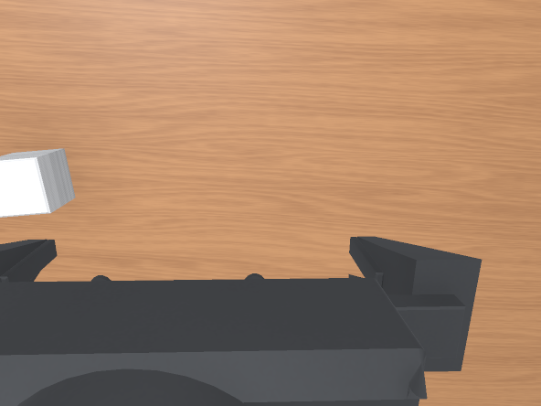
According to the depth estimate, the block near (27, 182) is 18 centimetres from the camera.
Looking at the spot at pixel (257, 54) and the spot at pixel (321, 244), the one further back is the spot at pixel (321, 244).
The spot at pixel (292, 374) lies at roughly 5 centimetres from the camera.
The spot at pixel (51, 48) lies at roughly 19 centimetres from the camera.
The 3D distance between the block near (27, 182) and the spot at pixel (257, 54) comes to 14 centimetres.
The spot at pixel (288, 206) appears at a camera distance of 22 centimetres.
